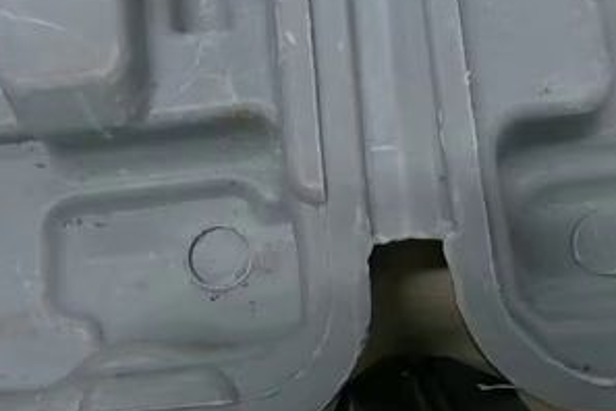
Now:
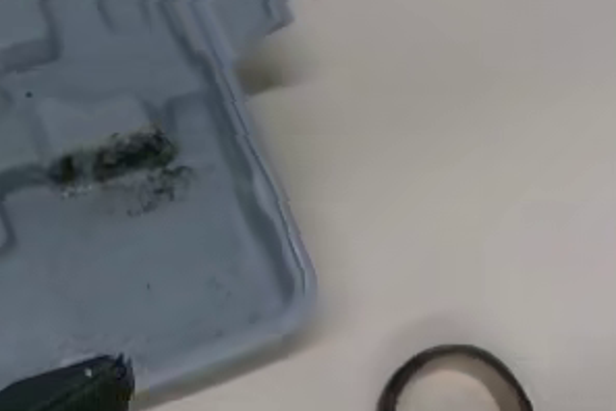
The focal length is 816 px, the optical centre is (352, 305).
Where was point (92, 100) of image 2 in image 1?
out of view
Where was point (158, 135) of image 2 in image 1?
out of view
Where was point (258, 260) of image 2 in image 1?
out of view
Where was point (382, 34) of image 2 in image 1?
out of view
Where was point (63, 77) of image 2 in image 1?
out of view
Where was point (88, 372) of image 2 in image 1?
on the gripper
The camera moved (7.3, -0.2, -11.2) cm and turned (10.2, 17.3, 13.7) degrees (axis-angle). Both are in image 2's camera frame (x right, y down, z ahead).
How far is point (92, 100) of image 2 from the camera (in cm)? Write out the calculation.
Match in image 1: out of view, so can't triangulate
Depth by eye ~ 22.3 cm
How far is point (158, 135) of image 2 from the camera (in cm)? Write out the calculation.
Match in image 1: out of view, so can't triangulate
Depth by eye ~ 22.4 cm
